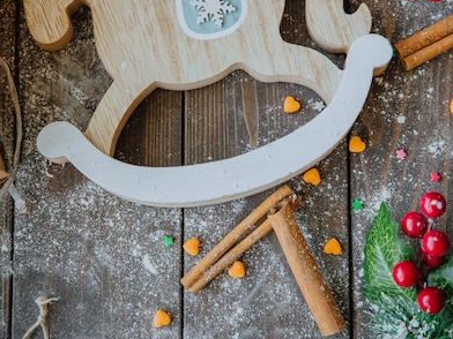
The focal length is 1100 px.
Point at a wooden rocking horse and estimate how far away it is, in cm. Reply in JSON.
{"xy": [195, 55], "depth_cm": 61.1}
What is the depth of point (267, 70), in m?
0.608
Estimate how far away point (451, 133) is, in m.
0.622
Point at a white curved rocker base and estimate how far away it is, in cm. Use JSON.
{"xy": [238, 166], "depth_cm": 60.0}
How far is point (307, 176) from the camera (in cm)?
61.8
